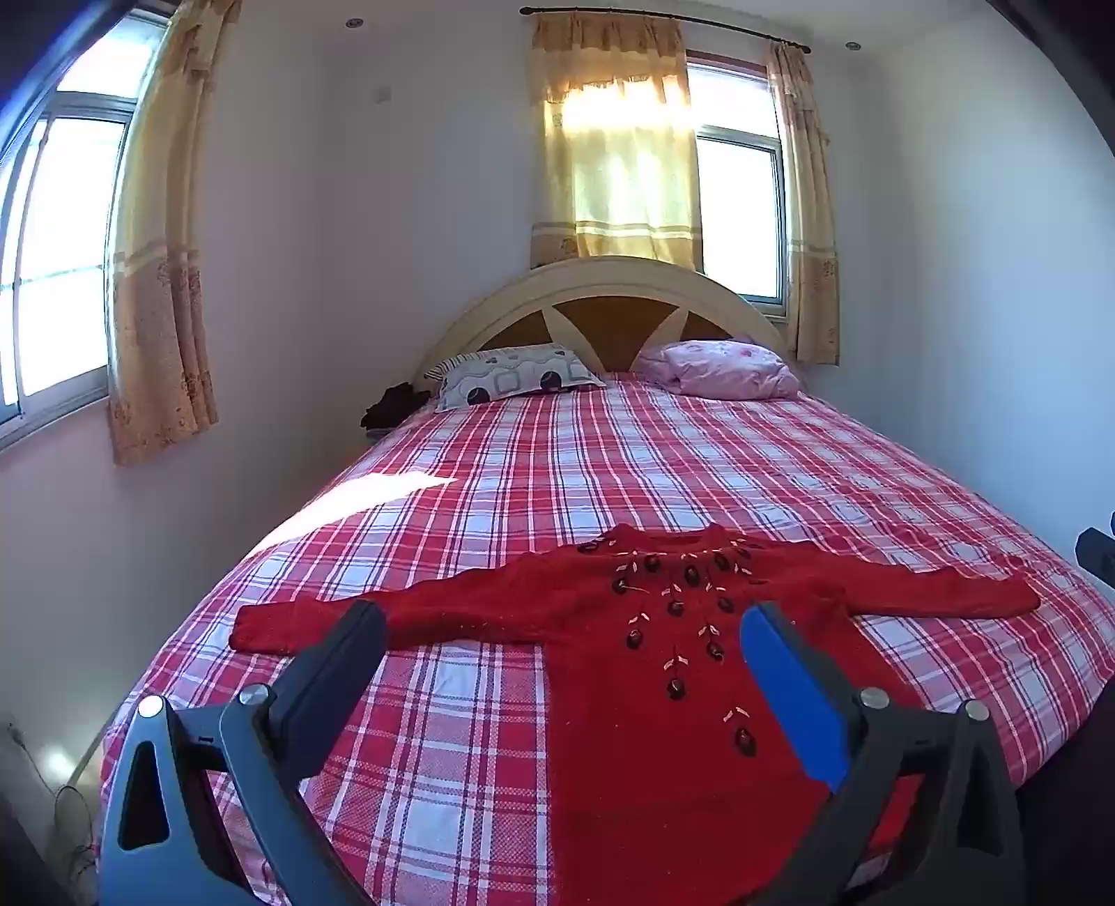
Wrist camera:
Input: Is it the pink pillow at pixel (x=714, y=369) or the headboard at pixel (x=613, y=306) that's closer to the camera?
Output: The pink pillow.
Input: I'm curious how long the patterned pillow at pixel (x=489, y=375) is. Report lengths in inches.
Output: 20.3 in.
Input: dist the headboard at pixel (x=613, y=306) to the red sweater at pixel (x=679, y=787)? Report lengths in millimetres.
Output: 1856 mm.
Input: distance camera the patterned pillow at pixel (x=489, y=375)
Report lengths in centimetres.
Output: 145.7 cm.
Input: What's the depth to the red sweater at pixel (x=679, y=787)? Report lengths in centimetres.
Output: 25.7 cm.
